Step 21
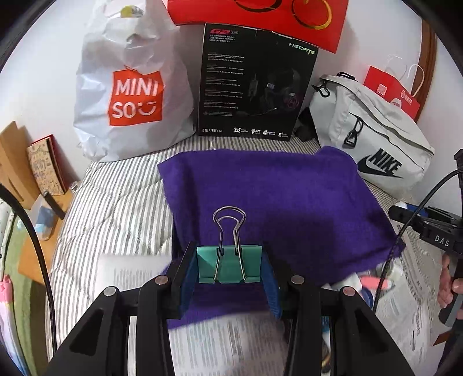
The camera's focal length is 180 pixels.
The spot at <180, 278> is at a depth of 7.5 cm.
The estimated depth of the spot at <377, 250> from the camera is 20.8 cm.
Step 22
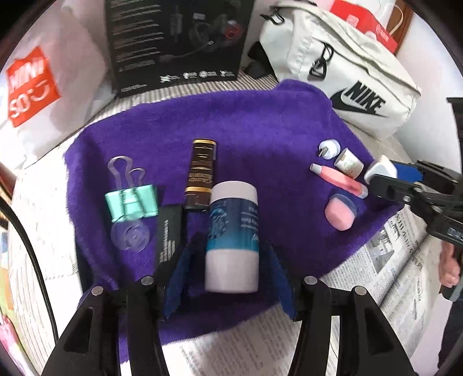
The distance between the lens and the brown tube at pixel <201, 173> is 15.2 cm.
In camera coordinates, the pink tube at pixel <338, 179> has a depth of 17.5 cm.
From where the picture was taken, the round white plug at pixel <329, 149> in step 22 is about 18.5 cm away.
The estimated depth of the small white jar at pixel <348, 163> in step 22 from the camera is 17.3 cm.
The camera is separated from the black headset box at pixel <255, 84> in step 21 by 27.2 cm.
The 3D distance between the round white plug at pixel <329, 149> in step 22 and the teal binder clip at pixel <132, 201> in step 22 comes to 21.7 cm.
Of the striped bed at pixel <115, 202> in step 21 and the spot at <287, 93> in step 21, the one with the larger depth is the spot at <287, 93> in step 21.
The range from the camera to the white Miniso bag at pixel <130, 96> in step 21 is 18.6 cm.
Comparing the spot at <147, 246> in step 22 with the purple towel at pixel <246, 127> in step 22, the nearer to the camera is the spot at <147, 246> in step 22.
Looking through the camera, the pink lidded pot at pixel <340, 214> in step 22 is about 14.7 cm away.
